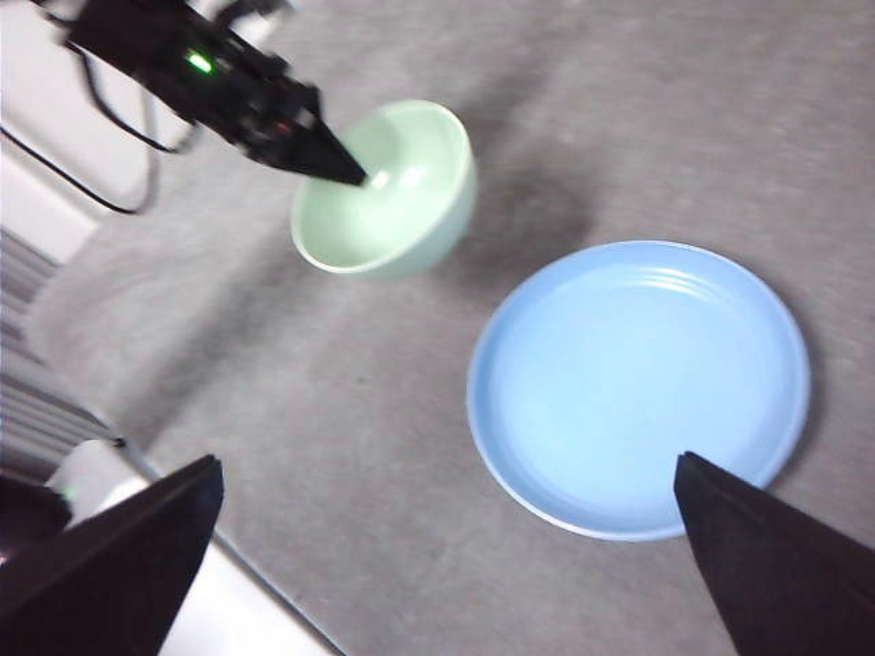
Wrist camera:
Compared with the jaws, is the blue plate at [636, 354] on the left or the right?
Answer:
Right
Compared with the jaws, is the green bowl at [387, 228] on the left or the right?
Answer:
Left
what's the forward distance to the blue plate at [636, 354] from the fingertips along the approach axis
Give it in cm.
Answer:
26 centimeters
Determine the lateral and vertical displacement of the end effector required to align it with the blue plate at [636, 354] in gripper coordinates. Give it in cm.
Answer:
Right: 12 centimeters; down: 9 centimeters
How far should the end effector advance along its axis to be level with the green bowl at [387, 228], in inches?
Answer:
14 inches
